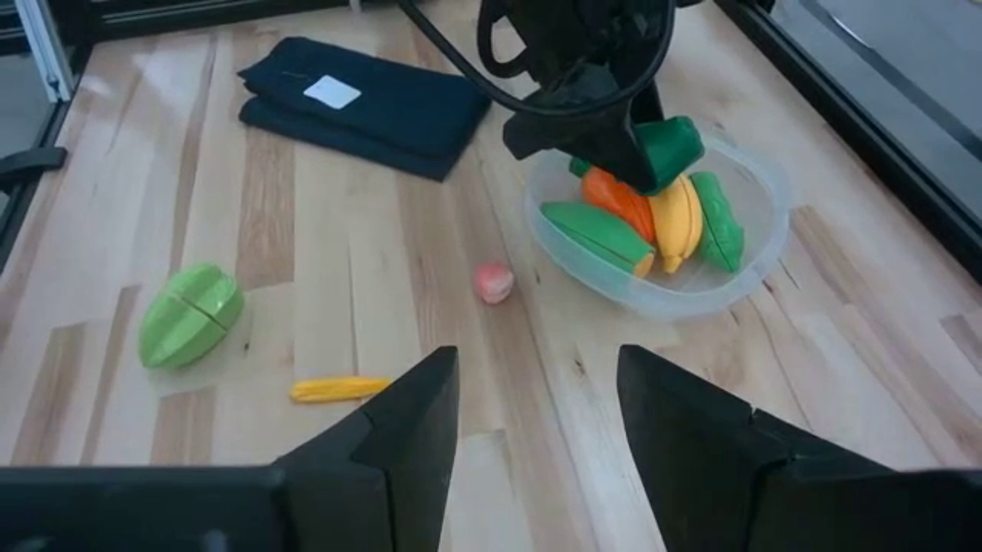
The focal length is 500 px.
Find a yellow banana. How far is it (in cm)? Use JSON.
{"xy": [677, 209], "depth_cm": 35.4}
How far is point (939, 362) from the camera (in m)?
0.329
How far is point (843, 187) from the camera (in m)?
0.418
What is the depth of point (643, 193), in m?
0.326
